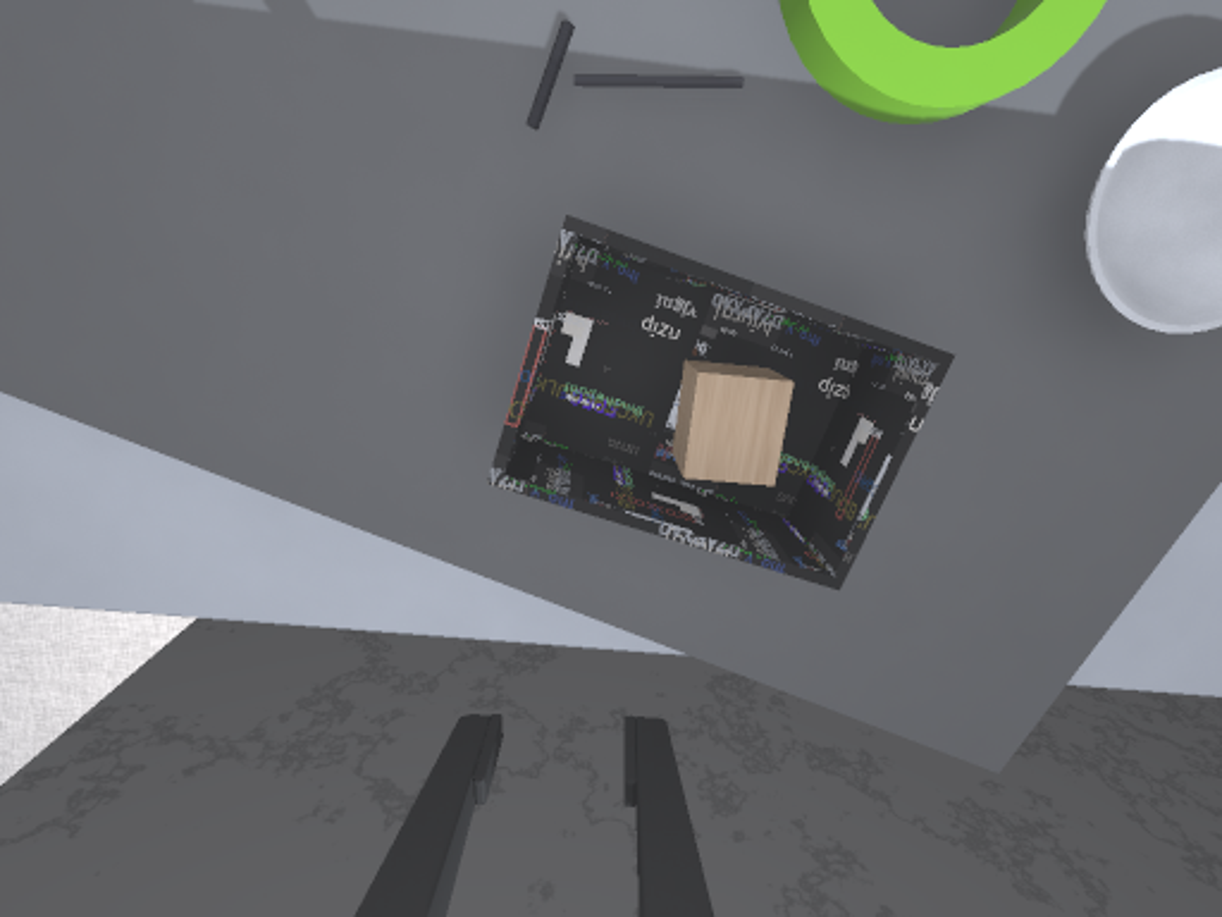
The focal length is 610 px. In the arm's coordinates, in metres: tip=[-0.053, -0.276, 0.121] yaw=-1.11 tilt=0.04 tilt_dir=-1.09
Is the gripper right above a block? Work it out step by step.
Block: pixel (731, 423)
Where the gripper would land: (581, 467)
Gap right in the image ≈ 0.058 m
Gap up in the image ≈ 0.028 m
Image right, in the arm's axes = (cos(yaw), sin(yaw)) = (cos(-1.11), sin(-1.11)) = (0.445, -0.896)
Image up, in the arm's axes = (-sin(yaw), cos(yaw)) = (0.896, 0.445)
Move = gap right × image right + gap up × image up = 0.058 × (0.445, -0.896) + 0.028 × (0.896, 0.445) = (0.051, -0.040) m
New position = tip + move = (-0.053, -0.276) + (0.051, -0.040) = (-0.002, -0.316) m
Distance to move = √(0.051² + (-0.040)²) = 0.065 m
Lined up (within 0.02 m)? 0.065 ≥ 0.02, so no
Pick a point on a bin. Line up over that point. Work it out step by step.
Bin: pixel (633, 399)
Where the gripper would land: (581, 467)
Gap right in the image ≈ 0.023 m
Gap up in the image ≈ 0.031 m
Image right, in the arm's axes = (cos(yaw), sin(yaw)) = (cos(-1.11), sin(-1.11)) = (0.445, -0.896)
Image up, in the arm's axes = (-sin(yaw), cos(yaw)) = (0.896, 0.445)
Move = gap right × image right + gap up × image up = 0.023 × (0.445, -0.896) + 0.031 × (0.896, 0.445) = (0.038, -0.007) m
New position = tip + move = (-0.053, -0.276) + (0.038, -0.007) = (-0.015, -0.283) m
Distance to move = √(0.038² + (-0.007)²) = 0.039 m
Lined up already (within 0.02 m)? 0.039 ≥ 0.02, so no
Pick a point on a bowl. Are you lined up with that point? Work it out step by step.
Bowl: pixel (1163, 213)
Where the gripper would land: (581, 467)
Gap right in the image ≈ 0.234 m
Gap up in the image ≈ 0.107 m
Image right, in the arm's axes = (cos(yaw), sin(yaw)) = (cos(-1.11), sin(-1.11)) = (0.445, -0.896)
Image up, in the arm's axes = (-sin(yaw), cos(yaw)) = (0.896, 0.445)
Move = gap right × image right + gap up × image up = 0.234 × (0.445, -0.896) + 0.107 × (0.896, 0.445) = (0.200, -0.162) m
New position = tip + move = (-0.053, -0.276) + (0.200, -0.162) = (0.147, -0.438) m
Distance to move = √(0.200² + (-0.162)²) = 0.257 m
Lined up (within 0.02 m)? 0.257 ≥ 0.02, so no
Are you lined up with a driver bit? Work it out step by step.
Driver bit: pixel (550, 75)
Where the gripper would land: (581, 467)
Gap right in the image ≈ -0.010 m
Gap up in the image ≈ 0.152 m
Image right, in the arm's axes = (cos(yaw), sin(yaw)) = (cos(-1.11), sin(-1.11)) = (0.445, -0.896)
Image up, in the arm's axes = (-sin(yaw), cos(yaw)) = (0.896, 0.445)
Move = gap right × image right + gap up × image up = -0.010 × (0.445, -0.896) + 0.152 × (0.896, 0.445) = (0.132, 0.077) m
New position = tip + move = (-0.053, -0.276) + (0.132, 0.077) = (0.079, -0.199) m
Distance to move = √(0.132² + 0.077²) = 0.153 m
Lined up (within 0.02 m)? 0.153 ≥ 0.02, so no
